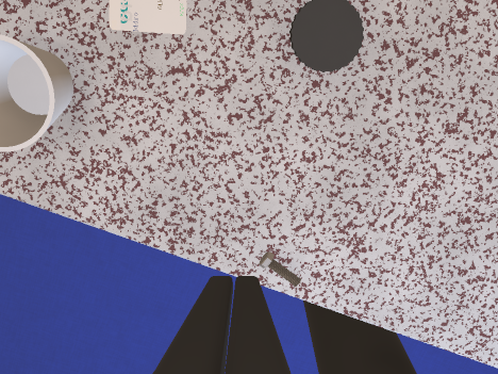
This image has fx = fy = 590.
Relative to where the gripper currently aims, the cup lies one hundred seventy-nine millimetres to the left and two millimetres up.
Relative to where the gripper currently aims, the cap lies fifty millimetres to the right and forty millimetres up.
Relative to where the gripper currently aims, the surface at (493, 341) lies two hundred two millimetres to the right and two hundred nine millimetres down.
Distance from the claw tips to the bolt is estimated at three hundred three millimetres.
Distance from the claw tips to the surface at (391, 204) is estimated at three hundred nineteen millimetres.
